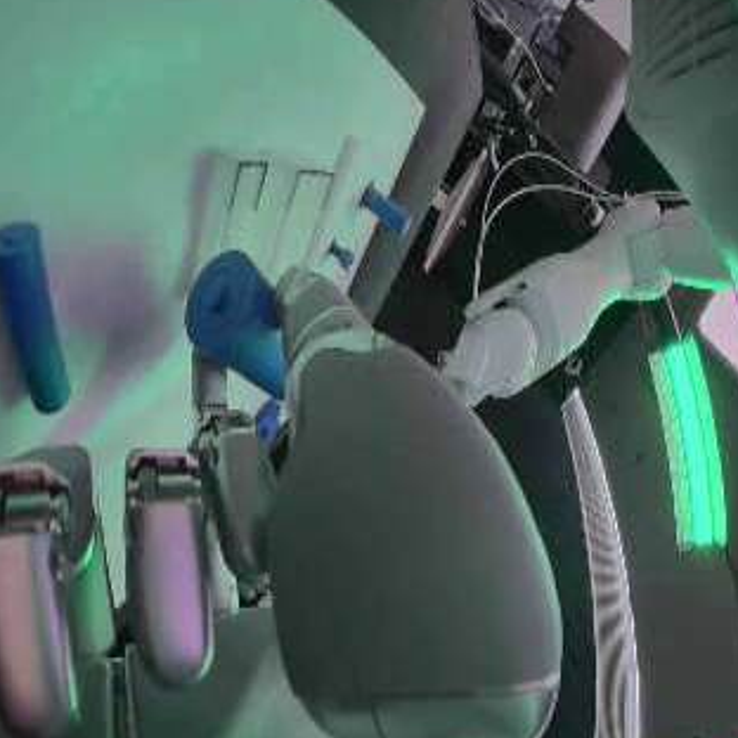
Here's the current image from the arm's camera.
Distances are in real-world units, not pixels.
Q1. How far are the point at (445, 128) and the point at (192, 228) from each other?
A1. About 0.442 meters.

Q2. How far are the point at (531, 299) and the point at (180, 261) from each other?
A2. About 0.395 meters.

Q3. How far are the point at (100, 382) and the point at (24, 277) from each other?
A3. About 0.066 meters.

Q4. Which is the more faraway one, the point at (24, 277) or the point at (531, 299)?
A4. The point at (531, 299).

